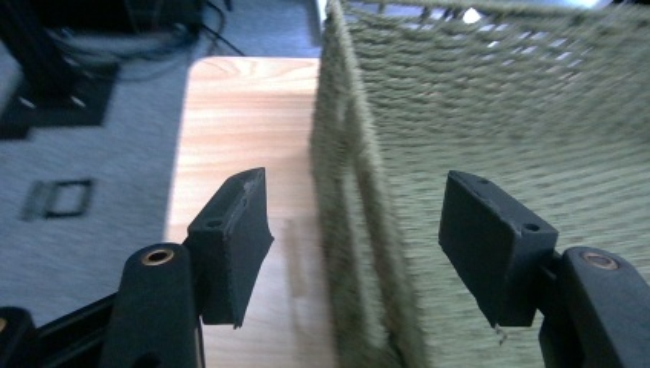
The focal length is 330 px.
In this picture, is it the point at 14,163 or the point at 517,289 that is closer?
the point at 517,289

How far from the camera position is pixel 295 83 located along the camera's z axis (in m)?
0.316

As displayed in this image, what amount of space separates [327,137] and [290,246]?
0.247 feet

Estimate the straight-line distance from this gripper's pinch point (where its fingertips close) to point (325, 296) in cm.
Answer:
10.8

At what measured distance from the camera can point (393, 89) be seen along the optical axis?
0.783ft

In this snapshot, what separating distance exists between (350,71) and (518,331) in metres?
0.179

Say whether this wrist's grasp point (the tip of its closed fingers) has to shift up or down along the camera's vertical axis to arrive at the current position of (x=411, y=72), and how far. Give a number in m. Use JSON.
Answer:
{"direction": "up", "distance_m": 0.085}

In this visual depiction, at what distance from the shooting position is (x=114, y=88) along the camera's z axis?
3.689 feet

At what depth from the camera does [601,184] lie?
0.909 feet

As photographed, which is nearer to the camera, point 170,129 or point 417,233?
point 417,233

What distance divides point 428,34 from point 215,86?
18.9 cm

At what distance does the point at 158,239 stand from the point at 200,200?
697mm

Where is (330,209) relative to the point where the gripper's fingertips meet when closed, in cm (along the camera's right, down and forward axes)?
(-0.6, 0.8, 8.9)

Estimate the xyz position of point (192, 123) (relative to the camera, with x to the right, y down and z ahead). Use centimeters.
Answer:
(-10.9, -5.0, 27.3)

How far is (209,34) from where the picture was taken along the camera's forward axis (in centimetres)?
138.6

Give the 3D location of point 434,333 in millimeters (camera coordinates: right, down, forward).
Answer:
(63, 86, 191)

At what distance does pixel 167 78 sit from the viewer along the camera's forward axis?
1.178 m

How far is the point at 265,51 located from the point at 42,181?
0.889 m

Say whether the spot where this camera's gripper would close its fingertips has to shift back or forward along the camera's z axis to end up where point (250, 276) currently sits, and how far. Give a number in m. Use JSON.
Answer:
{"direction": "back", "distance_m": 0.026}

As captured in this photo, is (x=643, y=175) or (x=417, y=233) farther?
(x=643, y=175)

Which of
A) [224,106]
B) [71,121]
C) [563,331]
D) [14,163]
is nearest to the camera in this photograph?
[563,331]

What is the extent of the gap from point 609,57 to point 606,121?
3.21 inches

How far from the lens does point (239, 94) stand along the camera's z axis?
0.300 meters

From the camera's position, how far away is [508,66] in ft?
0.782

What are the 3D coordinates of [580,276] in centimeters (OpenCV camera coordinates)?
(4.8, 1.7, 6.2)

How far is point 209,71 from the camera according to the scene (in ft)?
1.029

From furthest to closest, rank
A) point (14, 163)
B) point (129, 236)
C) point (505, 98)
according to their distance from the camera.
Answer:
1. point (14, 163)
2. point (129, 236)
3. point (505, 98)
